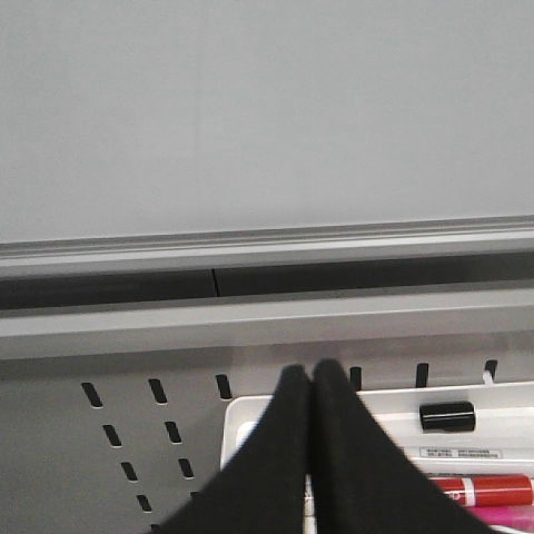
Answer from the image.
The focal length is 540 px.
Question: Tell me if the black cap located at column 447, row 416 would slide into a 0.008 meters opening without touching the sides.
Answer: No.

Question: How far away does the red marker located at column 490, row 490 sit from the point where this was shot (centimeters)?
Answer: Its depth is about 29.9 centimeters.

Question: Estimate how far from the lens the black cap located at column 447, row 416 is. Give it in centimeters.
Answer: I'd say 33.0 centimeters.

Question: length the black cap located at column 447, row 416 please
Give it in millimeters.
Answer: About 34 millimeters.

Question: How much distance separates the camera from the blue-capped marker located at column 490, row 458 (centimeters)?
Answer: Estimated at 31.1 centimeters.

